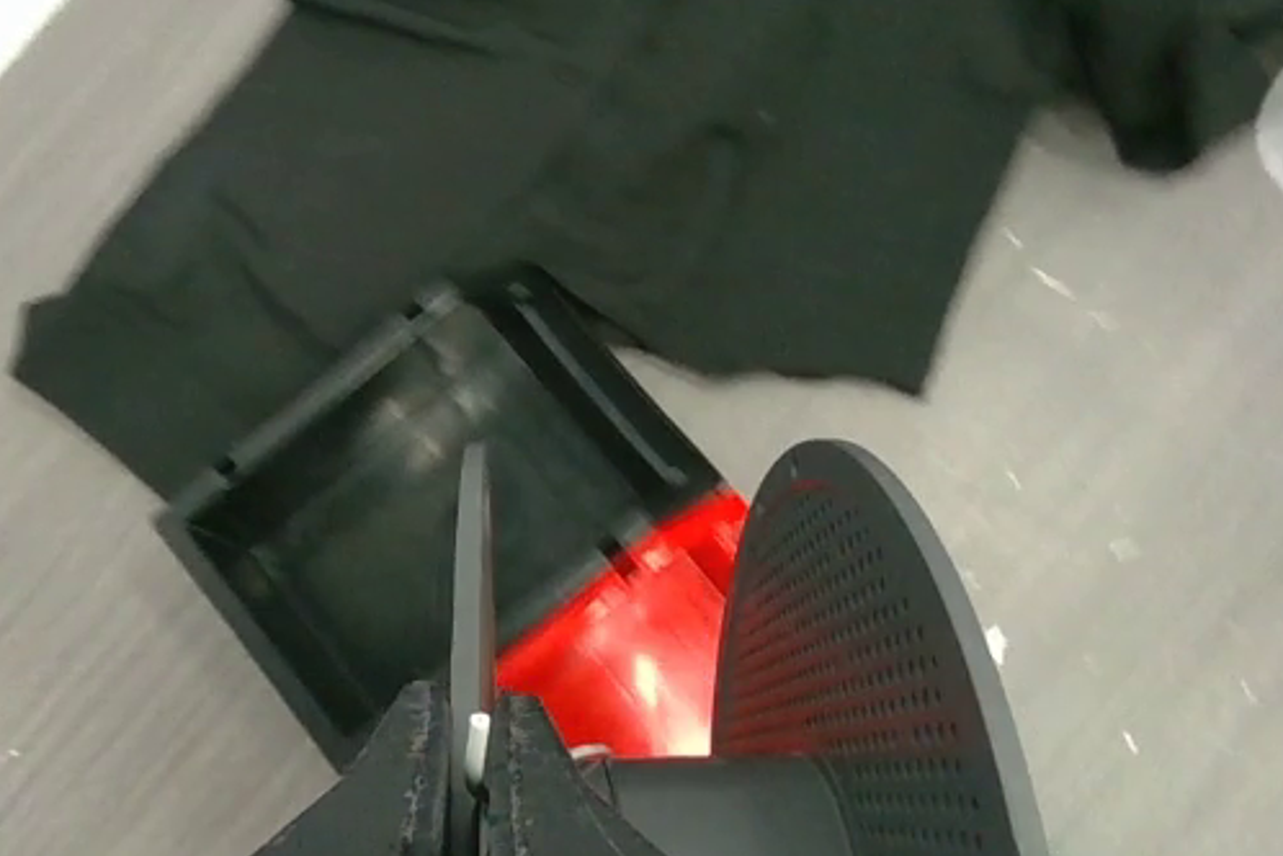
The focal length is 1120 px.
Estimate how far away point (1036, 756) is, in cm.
44.4
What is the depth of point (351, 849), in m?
0.086
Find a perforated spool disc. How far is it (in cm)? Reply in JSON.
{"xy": [856, 671], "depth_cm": 17.4}
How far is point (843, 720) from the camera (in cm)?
17.9
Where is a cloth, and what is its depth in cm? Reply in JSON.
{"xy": [689, 122], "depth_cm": 45.3}
